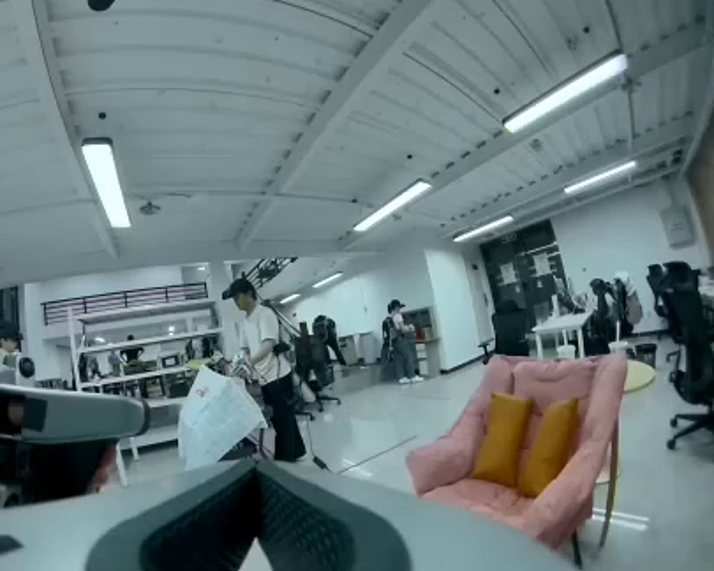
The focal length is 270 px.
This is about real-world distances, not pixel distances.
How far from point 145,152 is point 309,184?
1.899 meters

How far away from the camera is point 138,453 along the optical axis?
1.984m

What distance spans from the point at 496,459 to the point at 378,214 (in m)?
3.109

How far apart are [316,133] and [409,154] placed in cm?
137.7

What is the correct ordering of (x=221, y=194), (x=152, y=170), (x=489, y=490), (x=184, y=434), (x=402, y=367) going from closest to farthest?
(x=489, y=490)
(x=184, y=434)
(x=152, y=170)
(x=221, y=194)
(x=402, y=367)

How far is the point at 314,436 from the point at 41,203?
3.874 m

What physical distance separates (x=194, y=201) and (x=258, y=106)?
4.716 feet

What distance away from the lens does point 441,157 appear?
3441mm

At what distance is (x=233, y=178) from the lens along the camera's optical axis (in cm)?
264.0

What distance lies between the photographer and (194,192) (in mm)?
2523

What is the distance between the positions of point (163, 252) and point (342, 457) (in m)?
3.713

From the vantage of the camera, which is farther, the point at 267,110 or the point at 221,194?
the point at 221,194

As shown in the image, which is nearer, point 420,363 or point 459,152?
point 459,152

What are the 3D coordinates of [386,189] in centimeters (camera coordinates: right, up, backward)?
(45.9, 136.1, -393.5)

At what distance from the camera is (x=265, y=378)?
6.400 ft

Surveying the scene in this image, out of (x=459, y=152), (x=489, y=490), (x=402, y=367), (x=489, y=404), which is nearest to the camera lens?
(x=489, y=490)

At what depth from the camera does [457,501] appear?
795 millimetres

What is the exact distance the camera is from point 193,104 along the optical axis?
158.7 centimetres

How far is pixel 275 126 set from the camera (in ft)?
7.122

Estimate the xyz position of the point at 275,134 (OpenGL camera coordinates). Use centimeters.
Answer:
(-64.9, 140.6, -227.2)

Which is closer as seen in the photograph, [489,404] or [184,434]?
[489,404]

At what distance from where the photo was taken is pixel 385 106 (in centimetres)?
235.4

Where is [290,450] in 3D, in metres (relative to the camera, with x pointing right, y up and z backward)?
(-0.490, -1.379, -1.915)
